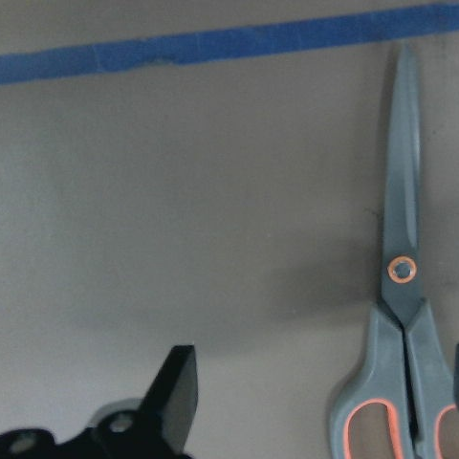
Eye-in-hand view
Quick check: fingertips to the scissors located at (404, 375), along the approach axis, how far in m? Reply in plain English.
Roughly 0.016 meters ahead of the tips.
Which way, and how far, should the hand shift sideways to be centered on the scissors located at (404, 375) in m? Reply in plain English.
I'd say 0.034 meters right.
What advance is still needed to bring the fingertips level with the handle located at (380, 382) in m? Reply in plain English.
Looks like 0.015 meters.
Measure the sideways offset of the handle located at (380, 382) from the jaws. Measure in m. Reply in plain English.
Close to 0.024 meters right.
